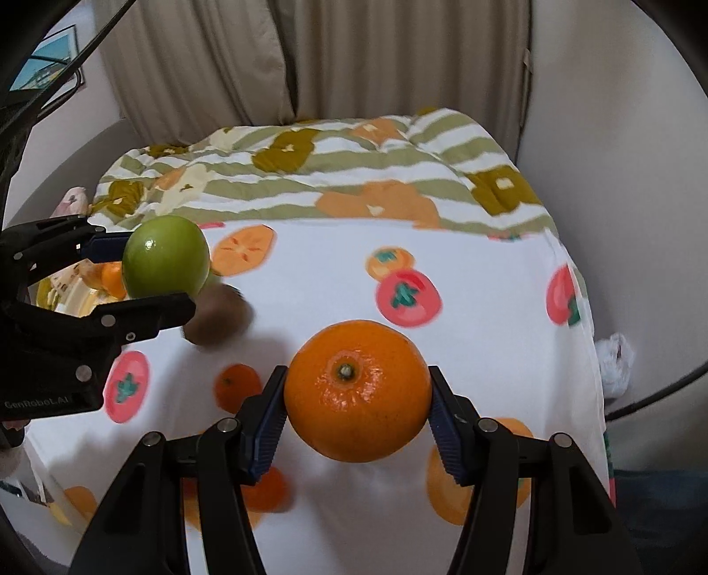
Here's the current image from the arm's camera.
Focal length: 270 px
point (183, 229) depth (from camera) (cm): 11.8
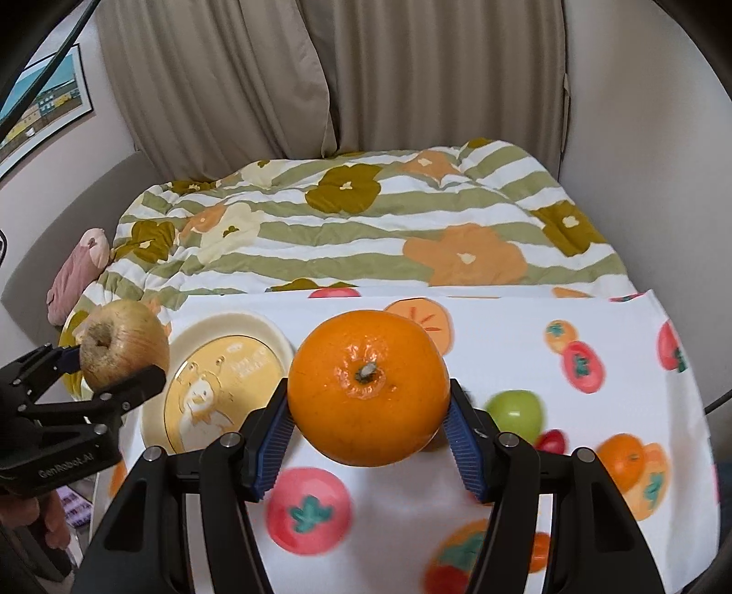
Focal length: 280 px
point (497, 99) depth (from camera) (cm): 83.9
